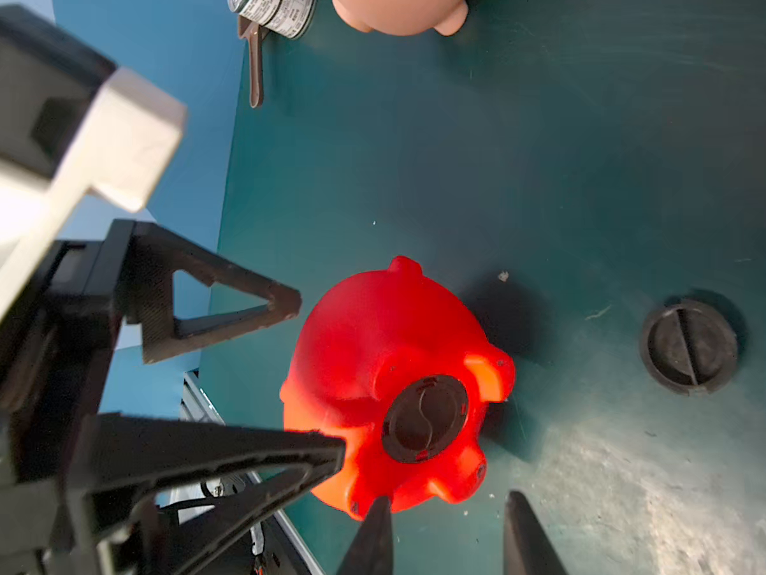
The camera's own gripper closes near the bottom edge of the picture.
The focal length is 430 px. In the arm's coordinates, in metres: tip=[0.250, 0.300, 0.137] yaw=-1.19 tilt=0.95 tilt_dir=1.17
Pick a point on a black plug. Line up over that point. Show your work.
Black plug: pixel (425, 419)
Spot straight below the gripper: (649, 447)
Error right in the picture ≈ -0.071 m
Error up in the picture ≈ 0.009 m
Picture right, in the arm's axes = (cos(yaw), sin(yaw)) = (cos(-1.19), sin(-1.19)) = (0.372, -0.928)
Picture up, in the arm's axes = (-sin(yaw), cos(yaw)) = (0.928, 0.372)
Move = error right · picture right + error up · picture up = -0.071 · (0.372, -0.928) + 0.009 · (0.928, 0.372) = (-0.018, 0.069) m
New position = tip + move = (0.250, 0.300) + (-0.018, 0.069) = (0.232, 0.369) m
Distance to move = √((-0.018)² + 0.069²) = 0.071 m
Lined up already (within 0.02 m)? 0.071 ≥ 0.02, so no
